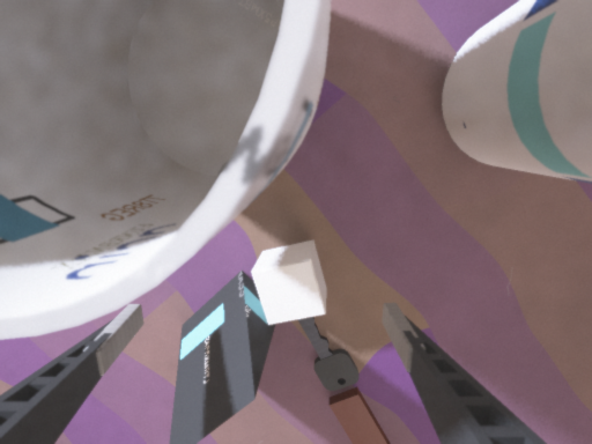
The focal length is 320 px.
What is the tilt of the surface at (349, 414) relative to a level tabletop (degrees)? 0 degrees
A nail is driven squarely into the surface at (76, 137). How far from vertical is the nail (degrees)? 86 degrees
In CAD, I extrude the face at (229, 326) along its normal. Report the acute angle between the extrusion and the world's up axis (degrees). 65 degrees
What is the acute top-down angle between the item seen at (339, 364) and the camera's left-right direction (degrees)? 62 degrees
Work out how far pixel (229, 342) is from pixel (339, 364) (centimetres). 5.9 cm
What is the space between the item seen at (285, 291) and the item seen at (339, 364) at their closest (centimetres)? 0.9 cm
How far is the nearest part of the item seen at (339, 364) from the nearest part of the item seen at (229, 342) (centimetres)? 1.0 cm
